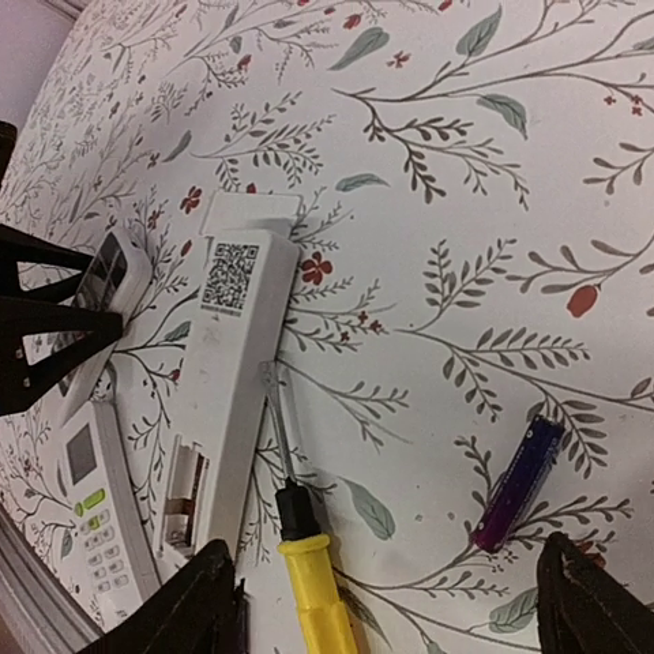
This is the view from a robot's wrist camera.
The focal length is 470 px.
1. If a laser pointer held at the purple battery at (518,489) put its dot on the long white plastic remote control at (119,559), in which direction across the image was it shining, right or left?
left
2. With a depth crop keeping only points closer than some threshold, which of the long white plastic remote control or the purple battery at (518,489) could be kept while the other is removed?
the purple battery
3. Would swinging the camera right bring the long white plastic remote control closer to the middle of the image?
no
